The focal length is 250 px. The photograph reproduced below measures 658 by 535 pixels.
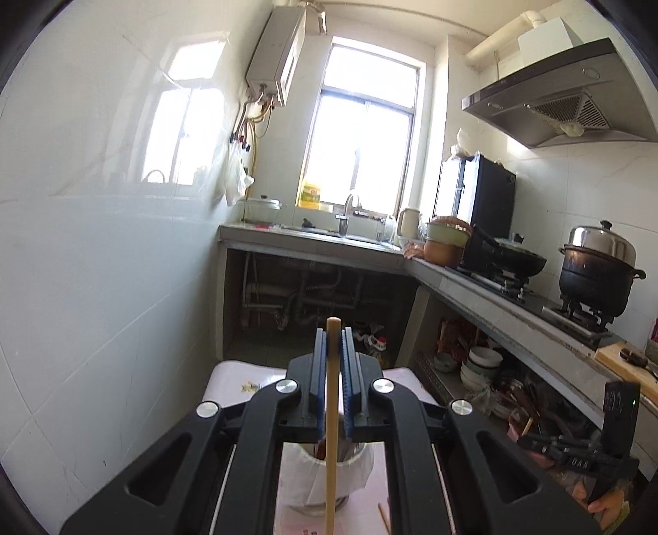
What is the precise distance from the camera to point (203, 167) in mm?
769

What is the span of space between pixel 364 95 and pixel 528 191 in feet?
4.552

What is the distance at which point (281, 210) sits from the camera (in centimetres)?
164.9

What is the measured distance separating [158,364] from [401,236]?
1429 mm

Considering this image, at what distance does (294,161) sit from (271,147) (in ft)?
0.622

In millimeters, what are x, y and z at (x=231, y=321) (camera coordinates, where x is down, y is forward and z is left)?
(274, 1473, 606)

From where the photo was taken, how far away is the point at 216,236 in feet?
3.586

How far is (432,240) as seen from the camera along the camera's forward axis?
1.086 meters

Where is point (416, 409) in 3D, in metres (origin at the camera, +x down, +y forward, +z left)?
(0.040, 0.066, -0.026)

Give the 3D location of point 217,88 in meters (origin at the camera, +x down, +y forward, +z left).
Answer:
(-0.666, 0.645, 0.395)

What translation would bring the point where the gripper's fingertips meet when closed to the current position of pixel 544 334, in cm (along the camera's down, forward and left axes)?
(9.4, 27.7, -48.5)

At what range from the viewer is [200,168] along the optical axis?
75.1 cm

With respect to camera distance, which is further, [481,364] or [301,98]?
[301,98]

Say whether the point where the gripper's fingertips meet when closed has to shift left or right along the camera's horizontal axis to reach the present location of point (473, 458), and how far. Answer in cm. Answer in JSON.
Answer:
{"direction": "right", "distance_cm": 3.6}

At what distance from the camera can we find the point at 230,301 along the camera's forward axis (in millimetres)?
1384

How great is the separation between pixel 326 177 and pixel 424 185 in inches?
28.09

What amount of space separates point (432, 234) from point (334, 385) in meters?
1.102

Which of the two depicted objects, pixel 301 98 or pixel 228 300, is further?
pixel 301 98

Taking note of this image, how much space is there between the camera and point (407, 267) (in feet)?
3.986

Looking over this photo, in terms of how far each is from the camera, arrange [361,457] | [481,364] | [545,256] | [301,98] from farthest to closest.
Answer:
[301,98] → [545,256] → [481,364] → [361,457]

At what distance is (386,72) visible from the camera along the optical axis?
157.3 cm

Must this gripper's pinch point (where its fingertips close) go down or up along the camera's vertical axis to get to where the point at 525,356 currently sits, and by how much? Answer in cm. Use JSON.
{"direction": "down", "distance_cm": 16.5}

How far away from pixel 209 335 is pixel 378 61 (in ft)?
7.835

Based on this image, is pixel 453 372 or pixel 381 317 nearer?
pixel 453 372

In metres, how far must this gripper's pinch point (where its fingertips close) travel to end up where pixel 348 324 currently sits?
1.396

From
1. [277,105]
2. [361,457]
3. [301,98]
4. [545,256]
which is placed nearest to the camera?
[361,457]

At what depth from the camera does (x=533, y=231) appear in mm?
969
